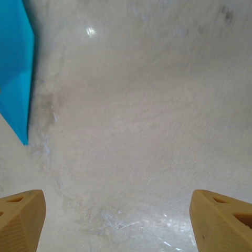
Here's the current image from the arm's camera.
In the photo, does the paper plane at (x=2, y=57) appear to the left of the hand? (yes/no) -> yes
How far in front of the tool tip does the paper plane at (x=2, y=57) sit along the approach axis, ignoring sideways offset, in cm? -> 18.0 cm
